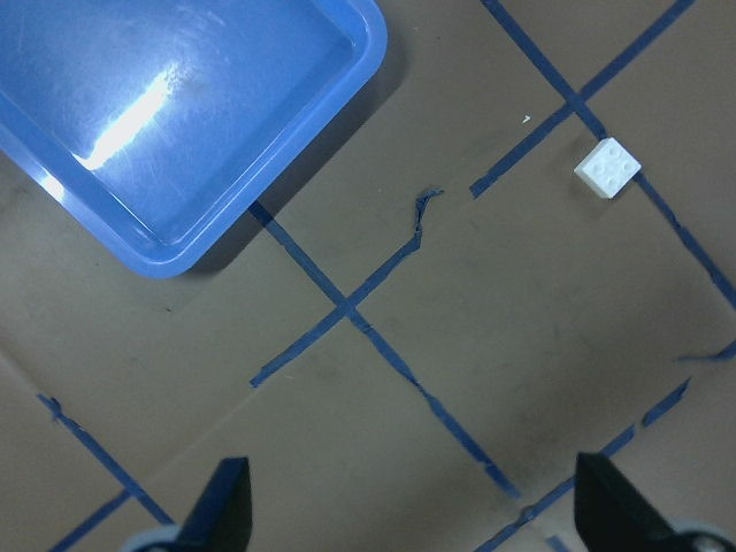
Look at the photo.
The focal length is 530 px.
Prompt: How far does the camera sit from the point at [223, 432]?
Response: The point at [223, 432] sits about 44.7 cm away.

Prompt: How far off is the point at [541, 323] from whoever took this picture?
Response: Its depth is about 43.1 cm.

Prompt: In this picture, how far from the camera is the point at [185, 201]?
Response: Somewhere near 42.3 cm.

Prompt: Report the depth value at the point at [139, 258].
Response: It's 40.0 cm away.

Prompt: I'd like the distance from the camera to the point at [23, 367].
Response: 44.3 cm or so.

